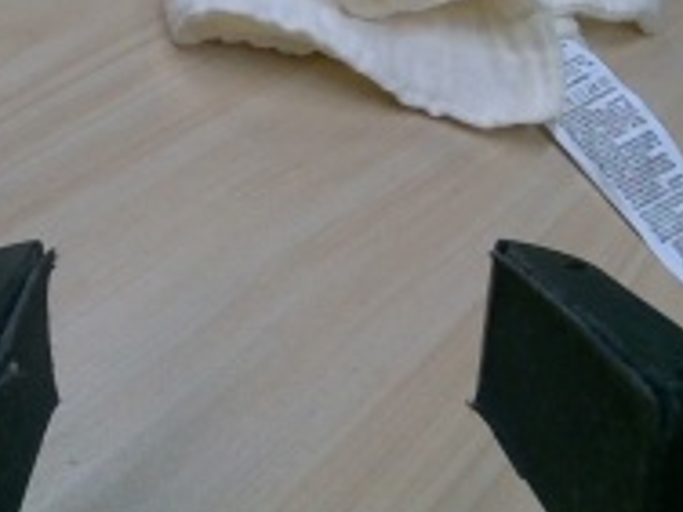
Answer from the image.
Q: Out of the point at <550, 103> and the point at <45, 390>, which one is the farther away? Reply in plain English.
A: Between the point at <45, 390> and the point at <550, 103>, the one that lies farther from the camera is the point at <550, 103>.
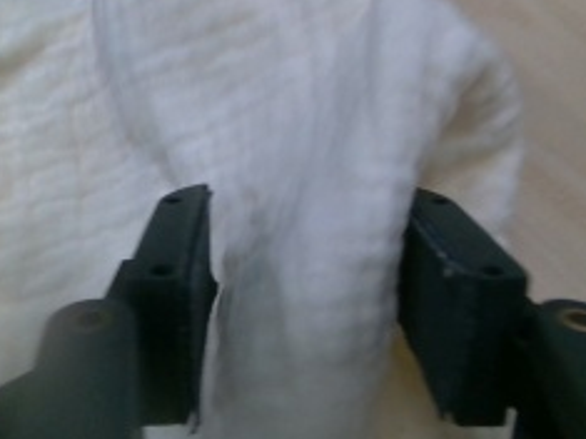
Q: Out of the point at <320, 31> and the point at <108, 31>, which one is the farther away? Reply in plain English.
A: Between the point at <108, 31> and the point at <320, 31>, the one that lies farther from the camera is the point at <108, 31>.
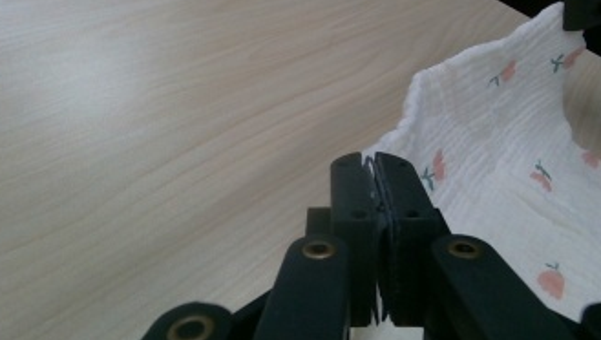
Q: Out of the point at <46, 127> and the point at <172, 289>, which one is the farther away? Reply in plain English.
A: Between the point at <172, 289> and the point at <46, 127>, the one that lies farther from the camera is the point at <46, 127>.
